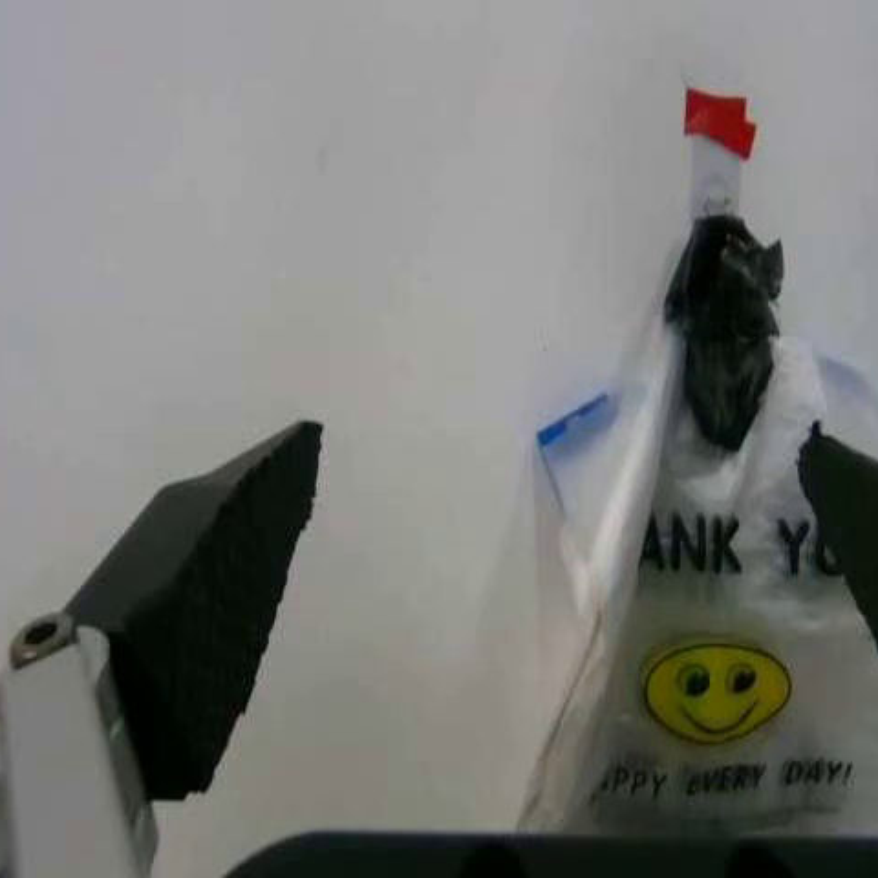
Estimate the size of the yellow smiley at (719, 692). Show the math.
True span ≈ 11.1 cm
Edges: (644, 692), (789, 692)
Span in pixels = 789 - 644 = 145 px
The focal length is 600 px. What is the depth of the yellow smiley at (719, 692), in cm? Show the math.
Depth = focal length * true span / span in pixels = 600 * 11.1 / 145 = 45.9 cm
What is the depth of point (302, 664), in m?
0.529
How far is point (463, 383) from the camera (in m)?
0.518
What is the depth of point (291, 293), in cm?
48.6
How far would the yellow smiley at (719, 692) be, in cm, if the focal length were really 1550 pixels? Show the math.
Depth = focal length * true span / span in pixels = 1550 * 11.1 / 145 = 118.7 cm
